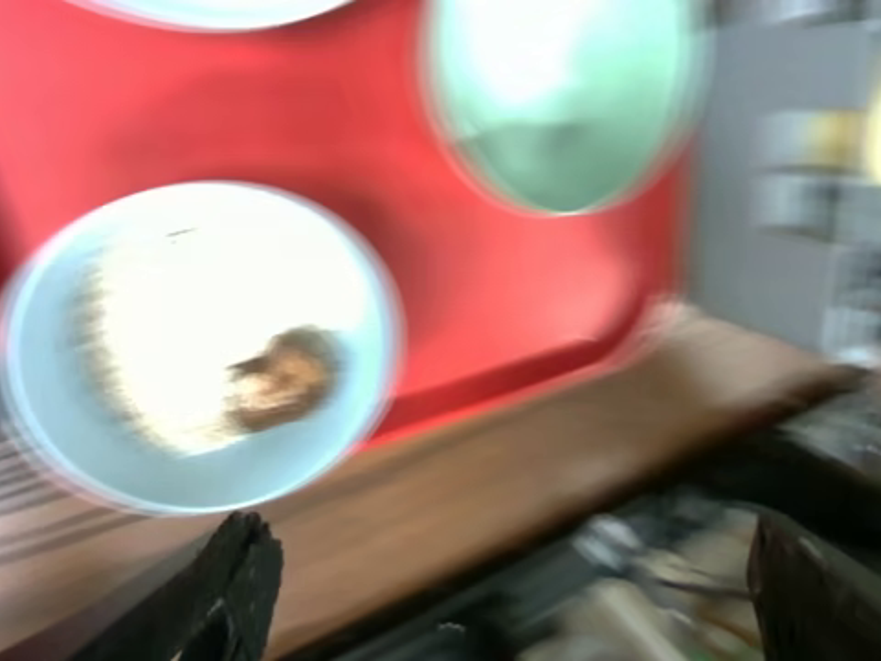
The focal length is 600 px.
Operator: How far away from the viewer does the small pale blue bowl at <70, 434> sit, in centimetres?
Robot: 20.2 cm
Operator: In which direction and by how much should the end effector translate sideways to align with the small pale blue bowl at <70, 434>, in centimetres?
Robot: left: 15.2 cm
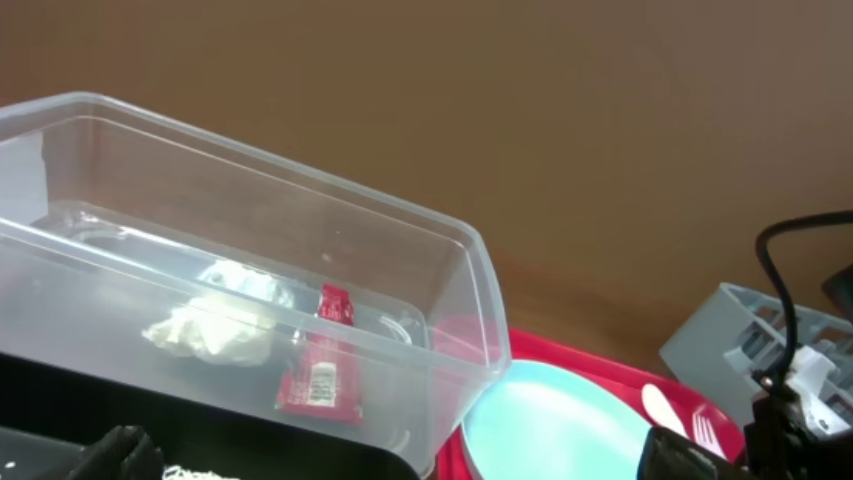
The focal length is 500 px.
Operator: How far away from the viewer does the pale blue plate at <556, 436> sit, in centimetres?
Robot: 37.6 cm
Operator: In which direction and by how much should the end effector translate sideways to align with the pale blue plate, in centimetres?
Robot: right: 11.7 cm
